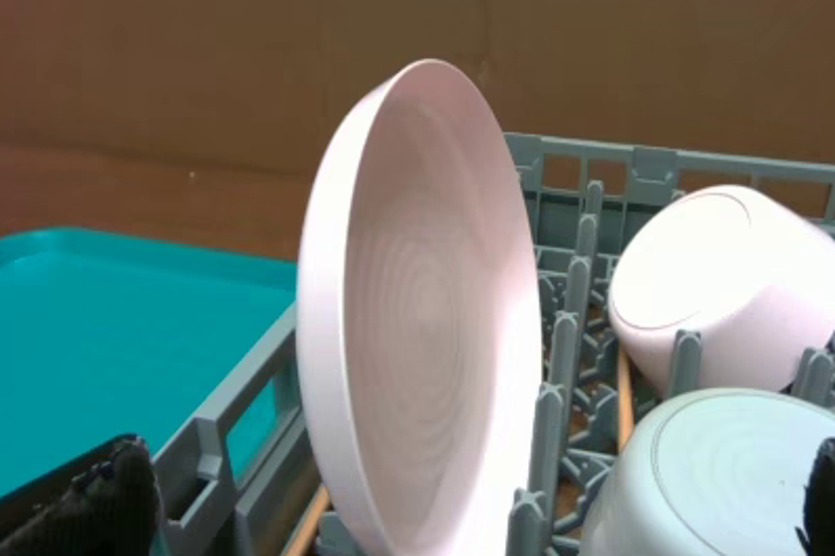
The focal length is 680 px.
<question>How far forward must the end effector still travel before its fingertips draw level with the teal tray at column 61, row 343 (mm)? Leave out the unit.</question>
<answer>280</answer>
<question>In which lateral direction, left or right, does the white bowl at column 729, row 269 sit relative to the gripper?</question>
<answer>right</answer>
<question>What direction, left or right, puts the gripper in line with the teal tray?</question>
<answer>left</answer>
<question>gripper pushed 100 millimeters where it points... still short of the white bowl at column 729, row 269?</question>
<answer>Yes</answer>
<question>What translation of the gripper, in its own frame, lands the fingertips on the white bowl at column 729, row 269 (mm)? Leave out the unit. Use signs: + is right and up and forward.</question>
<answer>[111, -74, 198]</answer>
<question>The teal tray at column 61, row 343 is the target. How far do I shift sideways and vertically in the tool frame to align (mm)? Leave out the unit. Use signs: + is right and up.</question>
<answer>[-263, -172]</answer>
